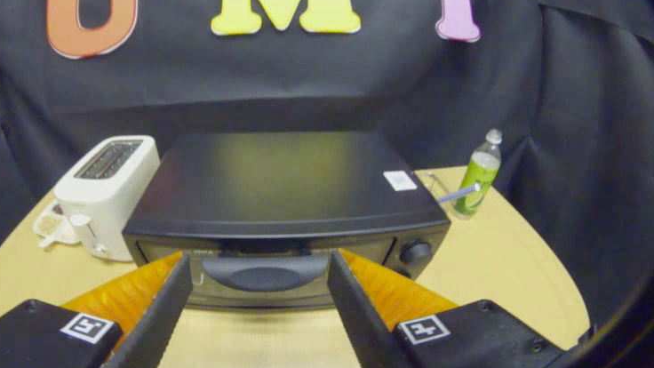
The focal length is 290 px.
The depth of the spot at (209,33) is 20.0 inches.
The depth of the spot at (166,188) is 9.8 inches.
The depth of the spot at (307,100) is 24.9 inches.
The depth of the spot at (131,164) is 13.1 inches.
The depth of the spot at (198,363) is 9.5 inches.
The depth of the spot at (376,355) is 3.3 inches.
